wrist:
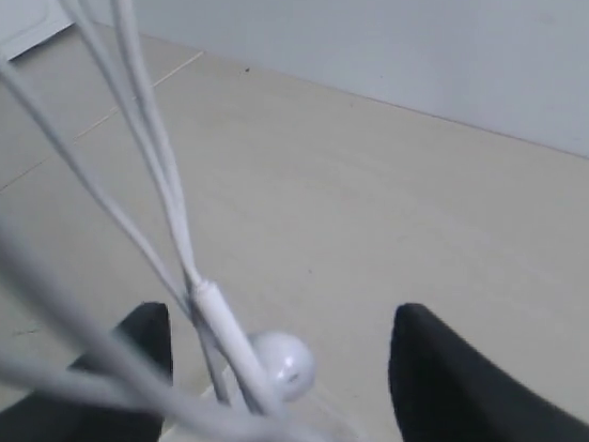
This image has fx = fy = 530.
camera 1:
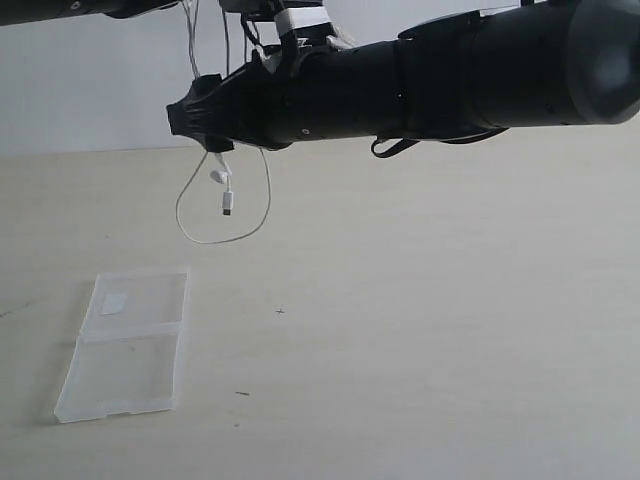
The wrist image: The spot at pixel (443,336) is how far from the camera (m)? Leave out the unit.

0.10

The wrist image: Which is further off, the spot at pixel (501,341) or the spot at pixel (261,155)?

spot at pixel (261,155)

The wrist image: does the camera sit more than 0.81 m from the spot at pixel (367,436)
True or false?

False

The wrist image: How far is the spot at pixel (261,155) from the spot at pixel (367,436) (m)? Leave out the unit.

0.33

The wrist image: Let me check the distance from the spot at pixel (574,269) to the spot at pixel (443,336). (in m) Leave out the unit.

0.35

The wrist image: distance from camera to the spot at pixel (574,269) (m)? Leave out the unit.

0.40

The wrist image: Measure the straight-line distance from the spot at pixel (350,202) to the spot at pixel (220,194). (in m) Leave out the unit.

0.14

